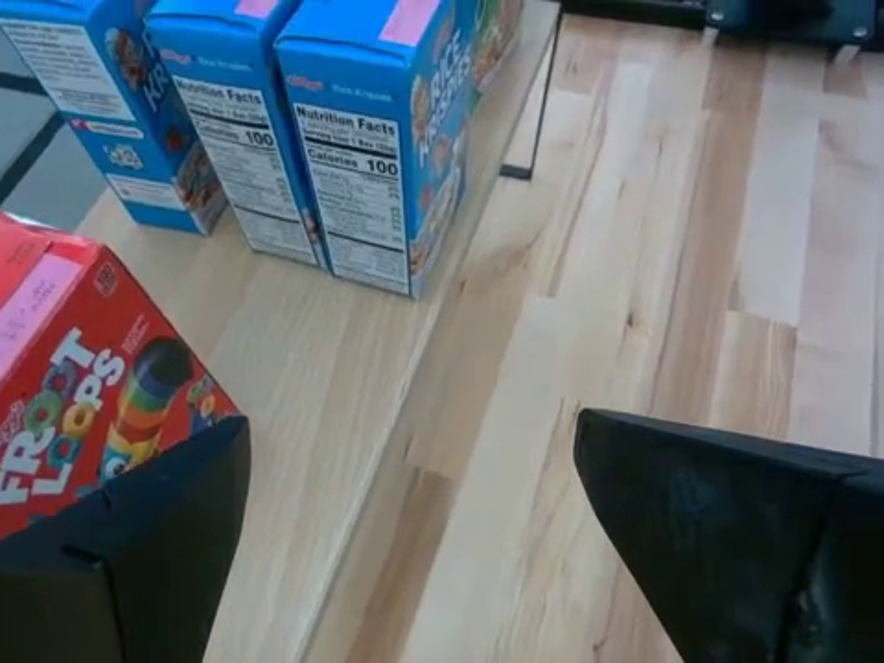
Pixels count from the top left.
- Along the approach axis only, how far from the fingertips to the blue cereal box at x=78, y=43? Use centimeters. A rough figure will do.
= 13
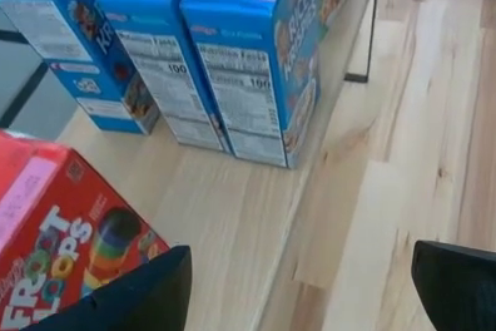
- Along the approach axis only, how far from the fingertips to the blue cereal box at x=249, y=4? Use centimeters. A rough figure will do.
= 9
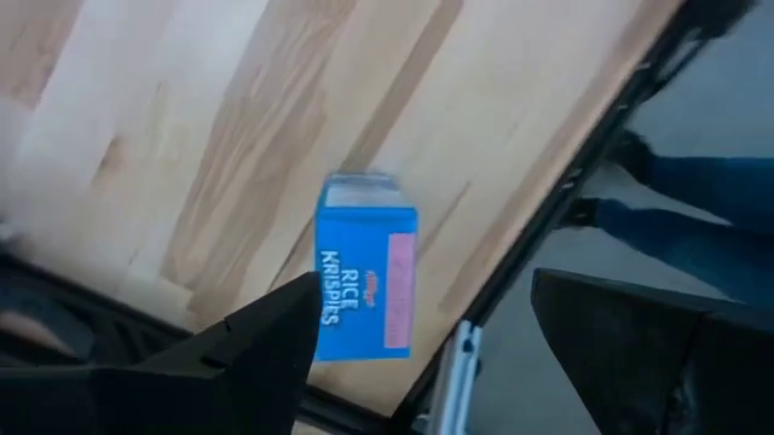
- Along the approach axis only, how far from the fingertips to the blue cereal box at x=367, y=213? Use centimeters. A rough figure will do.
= 5
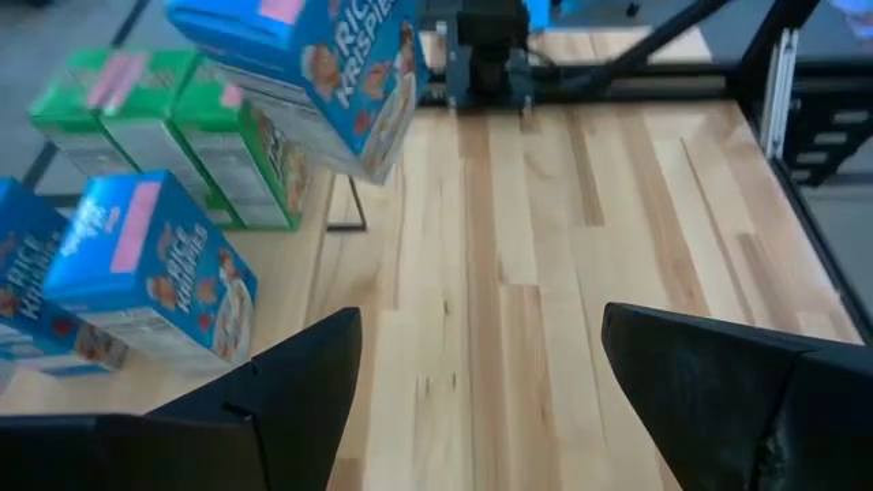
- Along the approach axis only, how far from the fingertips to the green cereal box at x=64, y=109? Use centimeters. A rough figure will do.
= 18
